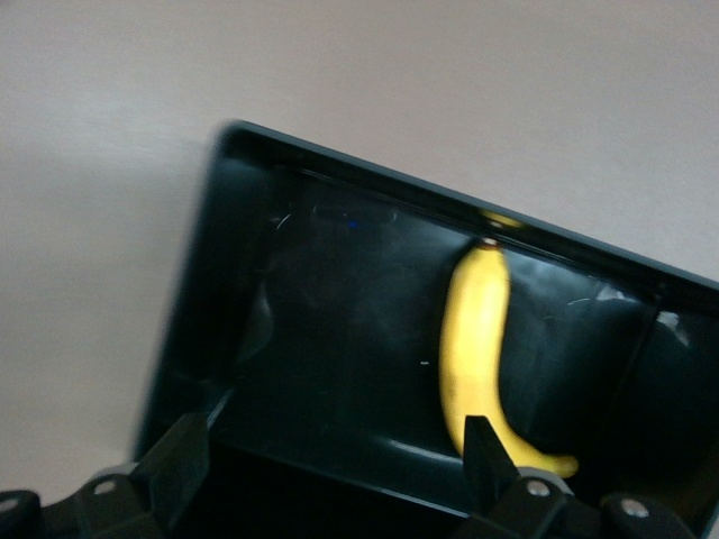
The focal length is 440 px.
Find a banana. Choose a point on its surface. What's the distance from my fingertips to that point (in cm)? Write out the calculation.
Where the fingertips would meet: pixel (335, 438), depth ≈ 16.4 cm
Banana: pixel (479, 348), depth ≈ 29.0 cm
Forward = object depth - fingertip depth = 29.0 - 16.4 = 12.6 cm
Right of the fingertips ≈ 8.8 cm
Down from the fingertips ≈ -1.3 cm
Distance = sqrt(forward^2 + right^2 + down^2) = sqrt(12.6^2 + 8.8^2 + (-1.3)^2) = 15.4 cm
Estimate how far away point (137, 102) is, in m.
0.306
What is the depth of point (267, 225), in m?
0.315
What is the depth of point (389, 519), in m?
0.322
